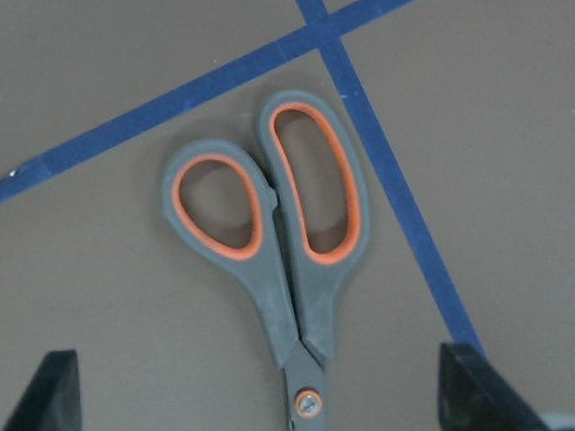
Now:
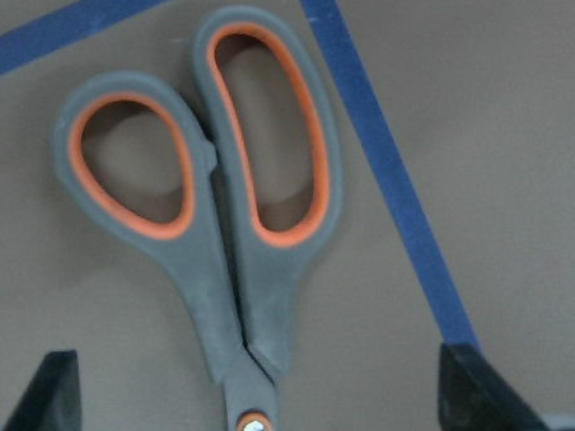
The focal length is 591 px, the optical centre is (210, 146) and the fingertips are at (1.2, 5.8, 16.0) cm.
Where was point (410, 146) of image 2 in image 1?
[419, 188]
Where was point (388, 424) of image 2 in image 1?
[410, 400]
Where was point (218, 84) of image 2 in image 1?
[277, 146]
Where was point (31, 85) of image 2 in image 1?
[142, 150]
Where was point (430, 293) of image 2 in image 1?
[439, 299]
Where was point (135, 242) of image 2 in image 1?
[220, 262]
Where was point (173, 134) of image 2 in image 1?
[246, 183]
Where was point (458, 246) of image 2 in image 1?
[459, 262]
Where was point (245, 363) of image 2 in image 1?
[300, 352]
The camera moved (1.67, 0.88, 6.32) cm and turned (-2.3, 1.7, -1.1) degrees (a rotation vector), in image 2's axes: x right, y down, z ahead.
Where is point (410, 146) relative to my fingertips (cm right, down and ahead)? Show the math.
Match in image 1: (419, 188)
Lens distortion: small
With the camera's turn undone = (419, 188) rotated by (2.3, -1.7, 1.1) degrees = (398, 168)
Parallax in y = 168 - 146 = 22 px
Pixels from centre = 168 - 146 = 22 px
Depth = (focal length * move down - pixels from centre * move ahead) / parallax = (591 * 0.88 - 22 * 6.32) / 22 = (520.08 - 139.04) / 22 = 381.04 / 22 = 17.3 cm
Right of the camera = (x - centre x) * depth / focal length = (410 - 210) * 17.3 / 591 = 5.9 cm
Down from the camera = (y - centre y) * depth / focal length = (146 - 146) * 17.3 / 591 = 0.0 cm
Offset = (right, down, depth) - fingertips = (5.9, 0.0, 17.3) - (1.2, 5.8, 16.0) = (4.7, -5.8, 1.3) cm
Is that point where the fingertips would close? no
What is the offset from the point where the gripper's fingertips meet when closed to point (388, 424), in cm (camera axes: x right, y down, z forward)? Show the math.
Match in image 1: (410, 400)
Lens distortion: small
With the camera's turn undone = (410, 400) rotated by (2.3, -1.7, 1.1) degrees = (383, 374)
Parallax in y = 374 - 424 = -50 px
Pixels from centre = 374 - 146 = 228 px
Depth = (focal length * move down - pixels from centre * move ahead) / parallax = (591 * 0.88 - 228 * 6.32) / (-50) = (520.08 - 1440.96) / (-50) = -920.88 / (-50) = 18.4 cm
Right of the camera = (x - centre x) * depth / focal length = (388 - 210) * 18.4 / 591 = 5.5 cm
Down from the camera = (y - centre y) * depth / focal length = (424 - 146) * 18.4 / 591 = 8.7 cm
Offset = (right, down, depth) - fingertips = (5.5, 8.7, 18.4) - (1.2, 5.8, 16.0) = (4.3, 2.9, 2.4) cm
Is that point where the fingertips would close? no
